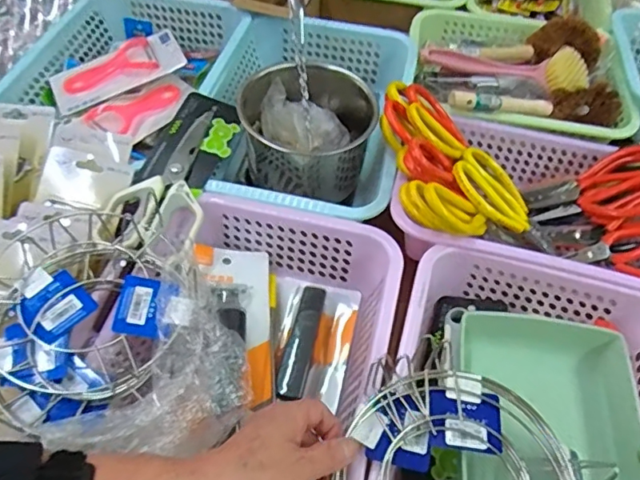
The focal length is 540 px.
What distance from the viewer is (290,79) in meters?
0.69

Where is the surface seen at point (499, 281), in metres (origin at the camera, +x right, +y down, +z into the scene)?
(0.188, 0.043, 0.564)

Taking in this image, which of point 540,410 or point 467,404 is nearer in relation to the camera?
point 467,404

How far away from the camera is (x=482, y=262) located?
0.56 metres

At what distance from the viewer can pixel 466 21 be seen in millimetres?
829

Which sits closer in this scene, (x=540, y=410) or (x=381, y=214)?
(x=540, y=410)

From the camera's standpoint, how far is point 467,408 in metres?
0.42

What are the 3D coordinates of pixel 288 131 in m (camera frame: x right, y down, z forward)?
(-0.039, -0.132, 0.658)

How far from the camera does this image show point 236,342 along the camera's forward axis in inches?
15.70

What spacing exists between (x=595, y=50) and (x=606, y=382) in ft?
1.59

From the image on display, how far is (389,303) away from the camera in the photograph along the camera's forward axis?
513 mm

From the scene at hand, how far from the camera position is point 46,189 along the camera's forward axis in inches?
22.40

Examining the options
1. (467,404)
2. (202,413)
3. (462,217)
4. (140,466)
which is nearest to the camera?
(140,466)

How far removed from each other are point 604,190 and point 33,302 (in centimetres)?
59.7

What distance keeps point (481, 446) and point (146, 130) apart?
51.9 centimetres

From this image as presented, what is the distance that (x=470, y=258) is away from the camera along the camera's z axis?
557 mm

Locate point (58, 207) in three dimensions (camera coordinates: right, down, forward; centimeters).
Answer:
(-26.4, -3.3, 54.5)

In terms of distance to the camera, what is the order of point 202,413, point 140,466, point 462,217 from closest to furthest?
point 140,466, point 202,413, point 462,217

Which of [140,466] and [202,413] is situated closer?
[140,466]

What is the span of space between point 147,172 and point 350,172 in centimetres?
23.4

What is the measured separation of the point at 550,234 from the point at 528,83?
25.3 centimetres

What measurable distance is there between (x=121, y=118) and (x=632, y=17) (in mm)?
790

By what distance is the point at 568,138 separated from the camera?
2.237 ft
